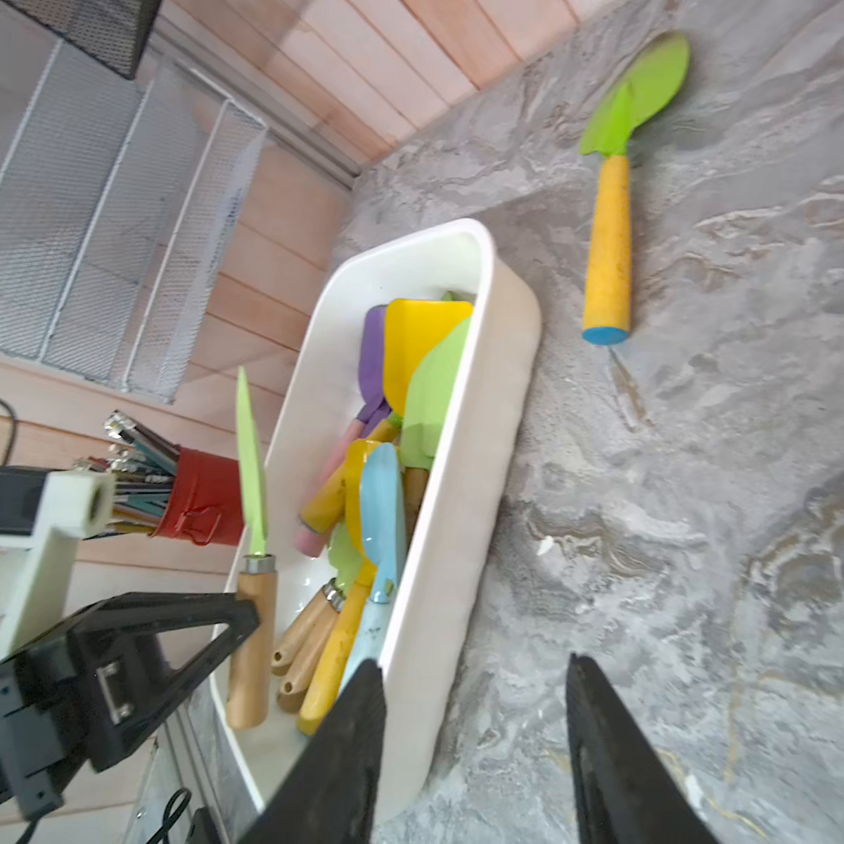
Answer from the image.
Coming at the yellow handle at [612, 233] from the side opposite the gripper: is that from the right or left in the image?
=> Right
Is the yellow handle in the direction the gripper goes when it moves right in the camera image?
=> Yes
